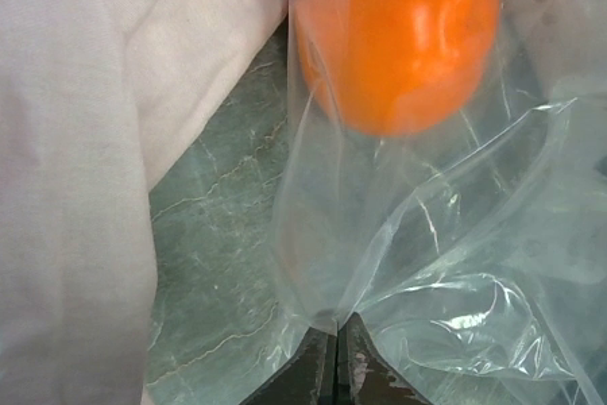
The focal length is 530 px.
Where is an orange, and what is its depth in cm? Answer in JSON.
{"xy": [395, 7], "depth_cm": 16.6}
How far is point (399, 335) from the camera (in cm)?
22.4
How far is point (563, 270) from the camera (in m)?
0.239
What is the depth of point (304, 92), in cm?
19.1
